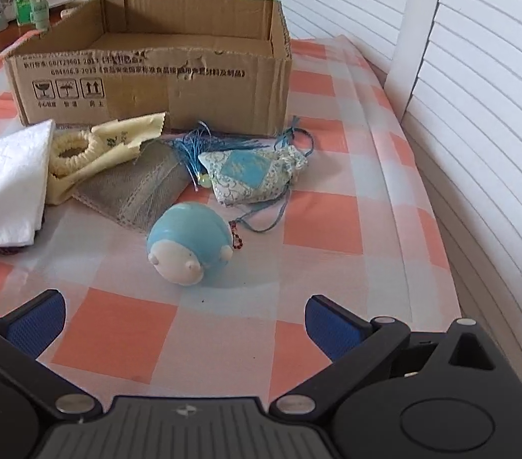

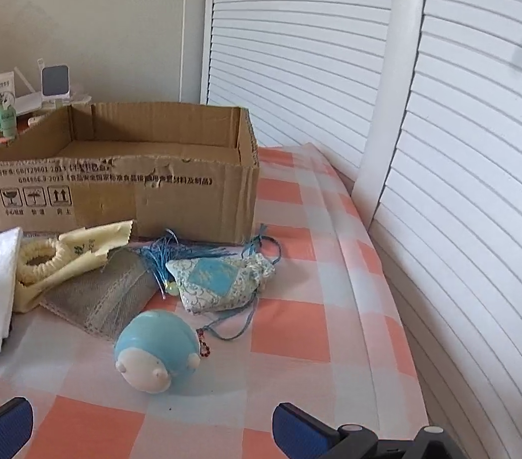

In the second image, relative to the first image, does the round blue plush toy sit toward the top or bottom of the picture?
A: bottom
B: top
A
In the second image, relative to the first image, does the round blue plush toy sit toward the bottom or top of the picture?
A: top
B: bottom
B
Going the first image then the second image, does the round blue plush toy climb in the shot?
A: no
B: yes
A
